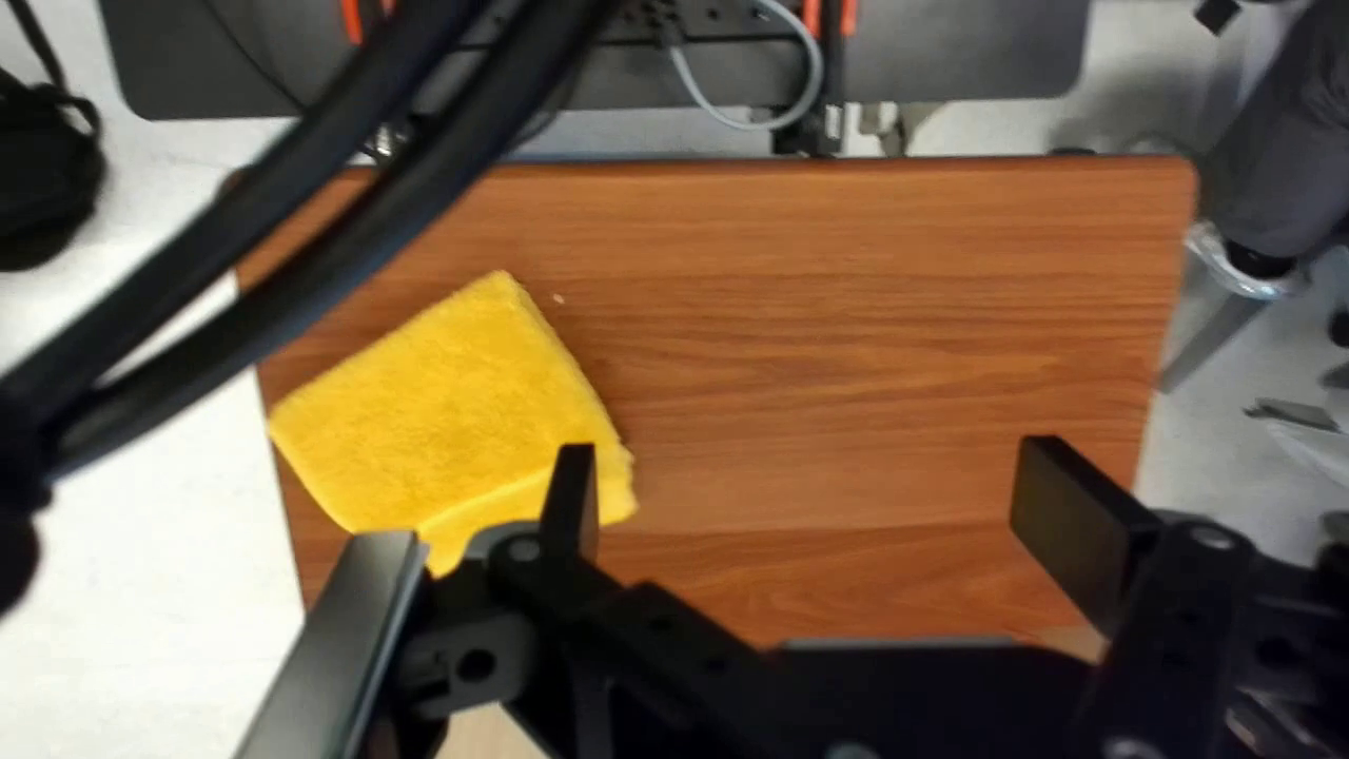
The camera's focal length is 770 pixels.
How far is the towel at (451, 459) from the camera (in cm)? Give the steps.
Physical size ≈ 17.5 cm
Edges: (342, 527), (584, 377)
Size in pixels = √((584 − 342)² + (527 − 377)²) = 285 px
Depth = focal length × physical size ÷ size in pixels = 770 × 17.5 ÷ 285 = 47.3 cm
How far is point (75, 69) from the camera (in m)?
1.023
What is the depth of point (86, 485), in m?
1.202
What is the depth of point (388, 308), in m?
0.470
